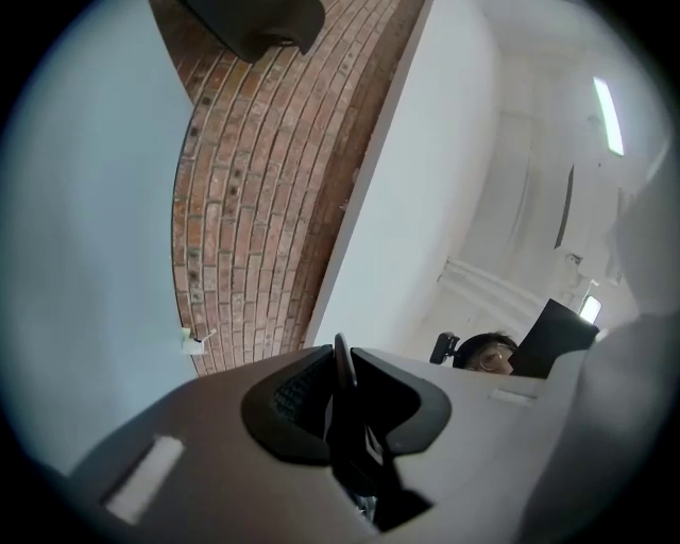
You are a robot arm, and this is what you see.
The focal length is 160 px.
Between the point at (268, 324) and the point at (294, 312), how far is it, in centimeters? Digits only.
16.1
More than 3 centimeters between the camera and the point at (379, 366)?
yep
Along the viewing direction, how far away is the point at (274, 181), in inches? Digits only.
20.9
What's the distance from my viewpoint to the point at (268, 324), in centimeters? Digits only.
81.5
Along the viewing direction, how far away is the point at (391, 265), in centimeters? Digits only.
93.4
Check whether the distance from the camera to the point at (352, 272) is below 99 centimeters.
yep
